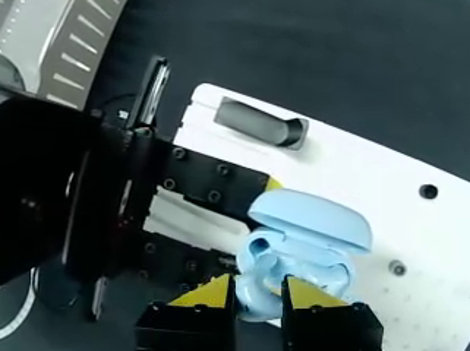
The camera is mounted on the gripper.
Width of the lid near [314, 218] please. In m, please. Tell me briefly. The width across the lid near [314, 218] works out to 0.016 metres.
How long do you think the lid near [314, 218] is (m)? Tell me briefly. At full length, the lid near [314, 218] measures close to 0.045 metres.
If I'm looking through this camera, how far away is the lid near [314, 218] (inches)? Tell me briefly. Looking through the camera, the lid near [314, 218] is about 4.2 inches away.
